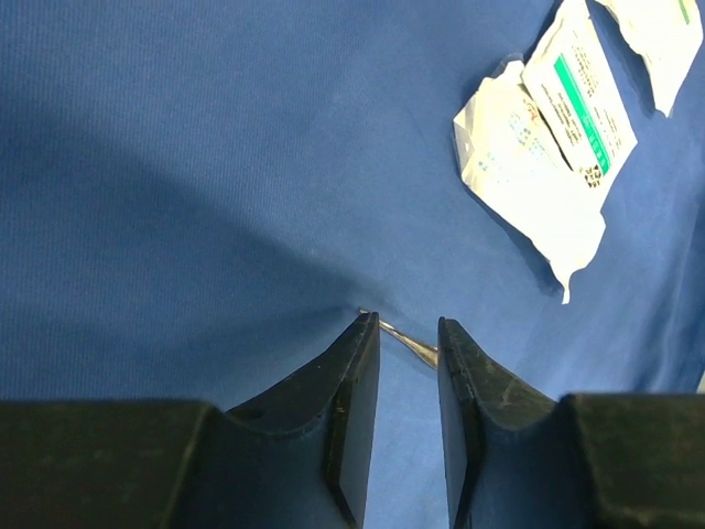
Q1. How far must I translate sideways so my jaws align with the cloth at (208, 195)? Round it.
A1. I'd say 5 cm to the left.

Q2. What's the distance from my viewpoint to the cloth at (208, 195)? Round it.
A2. Around 12 cm.

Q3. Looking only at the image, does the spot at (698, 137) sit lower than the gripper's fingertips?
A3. No.

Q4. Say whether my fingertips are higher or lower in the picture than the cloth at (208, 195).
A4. In the picture, the fingertips appear lower than the cloth at (208, 195).

